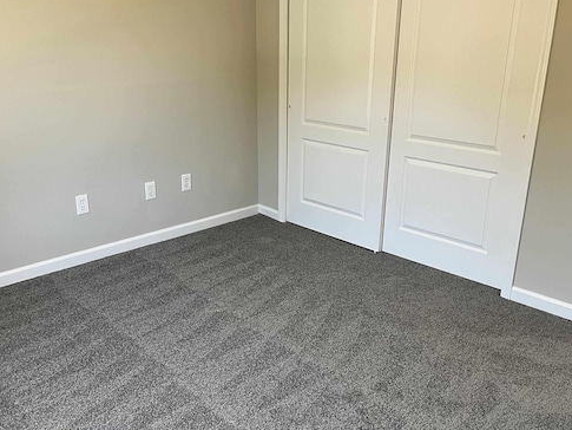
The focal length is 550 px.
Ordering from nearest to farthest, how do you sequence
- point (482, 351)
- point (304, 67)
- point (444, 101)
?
point (482, 351) < point (444, 101) < point (304, 67)

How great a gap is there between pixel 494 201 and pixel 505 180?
128 mm

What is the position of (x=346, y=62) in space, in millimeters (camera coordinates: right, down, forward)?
(358, -914, 3329)

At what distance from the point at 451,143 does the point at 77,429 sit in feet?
7.50

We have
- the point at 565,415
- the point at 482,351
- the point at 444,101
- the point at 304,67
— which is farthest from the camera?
the point at 304,67

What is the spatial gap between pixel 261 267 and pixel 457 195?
3.87ft

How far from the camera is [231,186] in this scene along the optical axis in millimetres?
3908

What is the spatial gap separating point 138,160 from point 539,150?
7.28 ft

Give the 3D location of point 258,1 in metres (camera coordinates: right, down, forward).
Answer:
(-0.18, -1.41, 3.68)

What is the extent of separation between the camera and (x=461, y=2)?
279cm

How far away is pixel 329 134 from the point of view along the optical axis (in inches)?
139

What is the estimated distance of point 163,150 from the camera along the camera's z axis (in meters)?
3.45

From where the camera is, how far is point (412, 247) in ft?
11.0

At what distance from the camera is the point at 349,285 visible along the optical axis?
304 centimetres

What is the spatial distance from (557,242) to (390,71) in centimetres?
126

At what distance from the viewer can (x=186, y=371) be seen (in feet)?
7.38

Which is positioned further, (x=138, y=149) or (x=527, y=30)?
(x=138, y=149)

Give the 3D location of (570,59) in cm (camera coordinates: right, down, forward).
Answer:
(124, -68, 248)

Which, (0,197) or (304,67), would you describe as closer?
(0,197)

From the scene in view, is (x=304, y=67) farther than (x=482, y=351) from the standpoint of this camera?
Yes

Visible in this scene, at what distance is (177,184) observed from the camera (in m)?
3.59

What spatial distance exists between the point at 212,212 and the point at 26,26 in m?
1.65

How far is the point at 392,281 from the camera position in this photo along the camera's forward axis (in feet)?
10.1
